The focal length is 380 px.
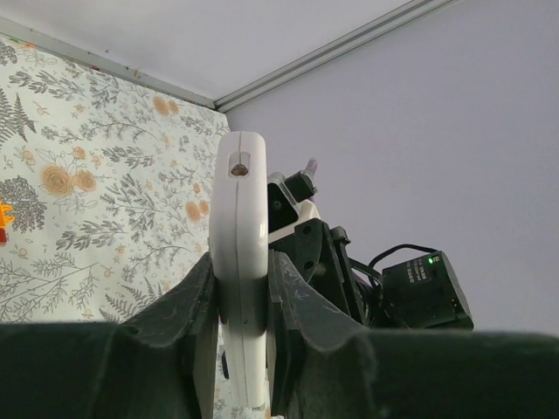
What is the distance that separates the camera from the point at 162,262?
0.556 m

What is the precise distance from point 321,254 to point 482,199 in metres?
0.593

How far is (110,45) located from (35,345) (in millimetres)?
652

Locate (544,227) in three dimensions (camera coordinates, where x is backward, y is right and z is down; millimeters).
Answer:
(-707, 477, 32)

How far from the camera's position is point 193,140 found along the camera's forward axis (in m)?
0.743

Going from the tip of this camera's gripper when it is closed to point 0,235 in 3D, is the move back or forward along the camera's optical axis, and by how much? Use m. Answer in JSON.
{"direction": "forward", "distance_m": 0.181}

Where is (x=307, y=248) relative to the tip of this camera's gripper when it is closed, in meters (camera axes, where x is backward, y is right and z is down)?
(-0.118, 0.033, 0.007)

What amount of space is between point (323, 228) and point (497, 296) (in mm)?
617

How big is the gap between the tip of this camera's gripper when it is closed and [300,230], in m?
0.133

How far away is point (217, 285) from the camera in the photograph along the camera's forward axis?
11.4cm

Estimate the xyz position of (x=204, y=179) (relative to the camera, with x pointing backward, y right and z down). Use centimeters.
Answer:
(-73.5, -14.8, -5.9)

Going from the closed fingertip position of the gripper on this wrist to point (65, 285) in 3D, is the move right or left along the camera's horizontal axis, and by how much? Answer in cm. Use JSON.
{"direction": "left", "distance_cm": 22.7}

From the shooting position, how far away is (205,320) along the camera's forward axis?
9.1 cm

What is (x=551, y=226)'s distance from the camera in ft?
2.305

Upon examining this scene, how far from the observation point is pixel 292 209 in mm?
314

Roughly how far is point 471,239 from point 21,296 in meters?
0.745

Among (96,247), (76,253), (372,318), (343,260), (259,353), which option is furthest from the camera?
(96,247)

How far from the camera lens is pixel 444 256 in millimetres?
310

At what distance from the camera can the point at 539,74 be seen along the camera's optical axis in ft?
2.288

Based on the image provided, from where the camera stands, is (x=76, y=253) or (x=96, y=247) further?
(x=96, y=247)

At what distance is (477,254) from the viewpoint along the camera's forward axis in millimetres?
750

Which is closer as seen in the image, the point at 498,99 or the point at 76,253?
the point at 76,253

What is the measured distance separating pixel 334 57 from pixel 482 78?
29.1cm

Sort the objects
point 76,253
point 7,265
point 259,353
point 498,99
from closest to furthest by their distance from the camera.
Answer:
point 259,353, point 7,265, point 76,253, point 498,99

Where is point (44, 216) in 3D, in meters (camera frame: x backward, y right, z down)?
(-0.402, -0.265, 0.008)

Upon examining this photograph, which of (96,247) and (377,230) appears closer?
(96,247)

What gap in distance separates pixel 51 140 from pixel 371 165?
60.6 centimetres
